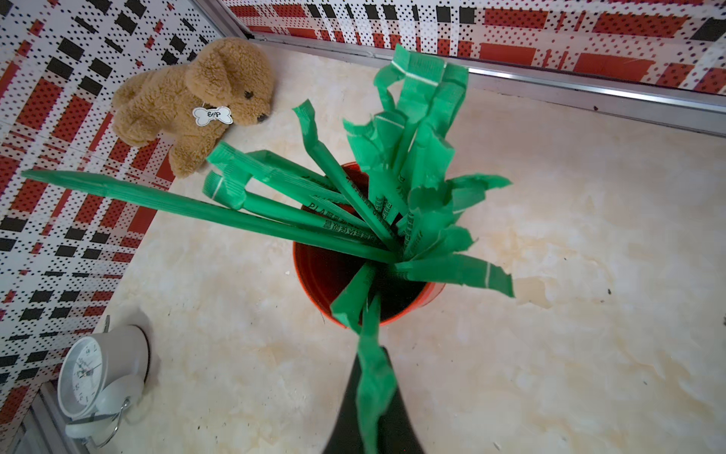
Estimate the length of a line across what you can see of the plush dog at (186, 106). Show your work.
Real size ≈ 22.6 cm
Edge pixels: (133, 146), (261, 52)
Size in pixels = √((261 − 133)² + (146 − 52)²) = 159 px
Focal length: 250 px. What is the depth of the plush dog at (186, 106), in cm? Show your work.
Distance = focal length × real size ÷ size in pixels = 250 × 22.6 ÷ 159 = 35.5 cm
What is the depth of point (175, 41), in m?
0.470
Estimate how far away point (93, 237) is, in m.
0.465
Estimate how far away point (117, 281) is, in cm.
52.3
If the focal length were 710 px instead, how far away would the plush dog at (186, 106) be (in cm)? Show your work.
Distance = focal length × real size ÷ size in pixels = 710 × 22.6 ÷ 159 = 100.9 cm
